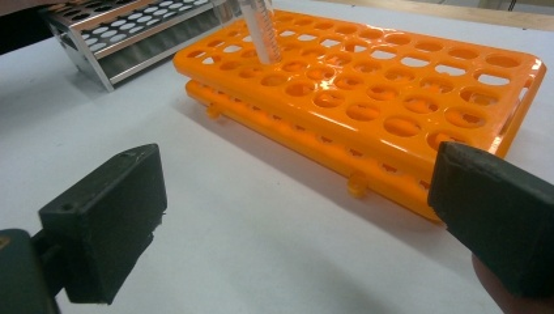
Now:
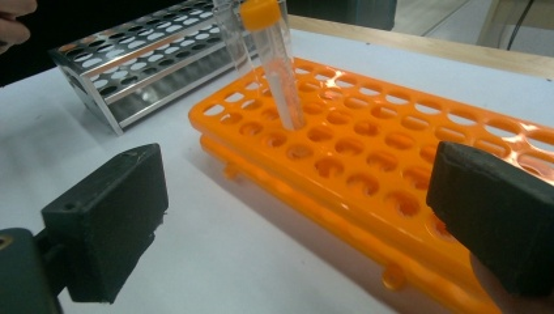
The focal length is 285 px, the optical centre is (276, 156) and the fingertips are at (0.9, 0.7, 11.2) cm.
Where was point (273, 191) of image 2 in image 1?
[252, 124]
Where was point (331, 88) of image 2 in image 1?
[308, 31]
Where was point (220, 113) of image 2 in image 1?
[202, 56]
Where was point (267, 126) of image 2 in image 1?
[246, 63]
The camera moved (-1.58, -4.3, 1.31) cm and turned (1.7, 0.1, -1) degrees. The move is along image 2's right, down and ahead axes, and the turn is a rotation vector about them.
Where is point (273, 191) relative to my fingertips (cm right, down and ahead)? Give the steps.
Match in image 1: (252, 124)
Lens distortion: small
With the camera's turn undone = (252, 124) rotated by (-1.7, -0.1, 1) degrees = (252, 132)
Disparity in y = 132 − 191 = -59 px
Pixels from centre = 132 − 156 = -24 px
Depth = (focal length × move down − pixels from centre × move ahead) / disparity = (285 × (-4.3) − (-24) × 1.31) / (-59) = (-1225.5 − (-31.44)) / (-59) = -1194.06 / (-59) = 20.2 cm
Right of the camera = (x − centre x) × depth / focal length = (273 − 276) × 20.2 / 285 = -0.2 cm
Down from the camera = (y − centre y) × depth / focal length = (191 − 156) × 20.2 / 285 = 2.5 cm
From the fingertips = (right, down, depth) − fingertips = (-0.2, 2.5, 20.2) − (0.9, 0.7, 11.2) = (-1.1, 1.8, 9.0) cm
Is that point where the fingertips would close? no
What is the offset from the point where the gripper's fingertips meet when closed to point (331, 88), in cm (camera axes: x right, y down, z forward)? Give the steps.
Match in image 1: (308, 31)
Lens distortion: small
With the camera's turn undone = (308, 31) rotated by (-1.7, -0.1, 1) degrees = (309, 42)
Disparity in y = 42 − 88 = -46 px
Pixels from centre = 42 − 156 = -114 px
Depth = (focal length × move down − pixels from centre × move ahead) / disparity = (285 × (-4.3) − (-114) × 1.31) / (-46) = (-1225.5 − (-149.34)) / (-46) = -1076.16 / (-46) = 23.4 cm
Right of the camera = (x − centre x) × depth / focal length = (331 − 276) × 23.4 / 285 = 4.5 cm
Down from the camera = (y − centre y) × depth / focal length = (88 − 156) × 23.4 / 285 = -5.6 cm
From the fingertips = (right, down, depth) − fingertips = (4.5, -5.6, 23.4) − (0.9, 0.7, 11.2) = (3.6, -6.3, 12.2) cm
Is that point where the fingertips would close? no
